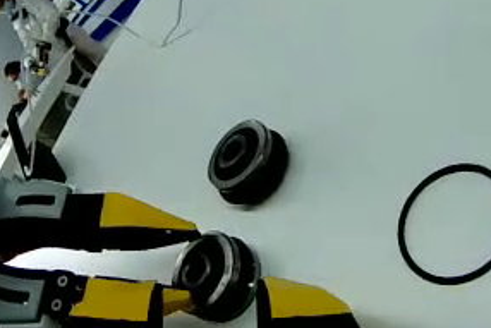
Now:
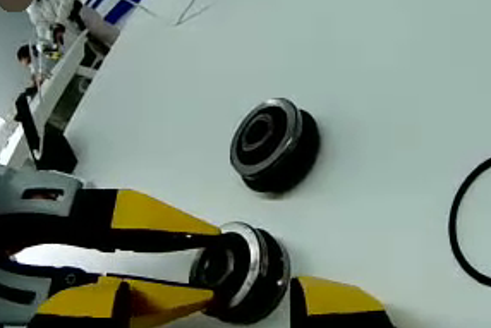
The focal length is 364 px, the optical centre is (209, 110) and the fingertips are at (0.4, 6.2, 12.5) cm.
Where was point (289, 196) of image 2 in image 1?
[260, 208]
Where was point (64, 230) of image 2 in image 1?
[55, 233]
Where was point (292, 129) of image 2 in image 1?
[263, 147]
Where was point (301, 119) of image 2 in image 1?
[271, 138]
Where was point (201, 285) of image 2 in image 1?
[181, 287]
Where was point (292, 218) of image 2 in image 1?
[263, 228]
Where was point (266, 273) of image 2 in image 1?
[238, 276]
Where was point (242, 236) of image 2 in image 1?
[218, 242]
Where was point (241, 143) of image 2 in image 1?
[218, 161]
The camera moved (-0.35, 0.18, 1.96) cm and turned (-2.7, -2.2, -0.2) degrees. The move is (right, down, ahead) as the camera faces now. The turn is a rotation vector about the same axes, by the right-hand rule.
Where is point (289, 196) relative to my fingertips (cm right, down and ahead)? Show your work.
Same point in image 1: (260, 208)
Lens distortion: small
Corrected for the turn = (260, 208) rotated by (2.7, 2.2, 0.2) degrees = (273, 191)
Disparity in x = 273 - 289 = -16 px
Pixels from centre = 273 - 209 = 64 px
Depth = (focal length · move right - pixels from centre · move ahead) / disparity = (364 · (-0.35) - 64 · 1.96) / (-16) = (-127.4 - 125.44) / (-16) = -252.84 / (-16) = 15.8 cm
Right of the camera ≈ 3.6 cm
Down from the camera ≈ 3.9 cm
Offset = (right, down, depth) - fingertips = (3.6, 3.9, 15.8) - (0.4, 6.2, 12.5) = (3.2, -2.3, 3.3) cm
Between the fingers? no
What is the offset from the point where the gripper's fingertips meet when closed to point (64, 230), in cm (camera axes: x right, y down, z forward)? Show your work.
Same point in image 1: (55, 233)
Lens distortion: too large to triangulate
Estimated depth ≈ 15.1 cm
Right of the camera ≈ -6.7 cm
Down from the camera ≈ 5.5 cm
Offset = (right, down, depth) - fingertips = (-6.7, 5.5, 15.1) - (0.4, 6.2, 12.5) = (-7.1, -0.7, 2.6) cm
Between the fingers? no
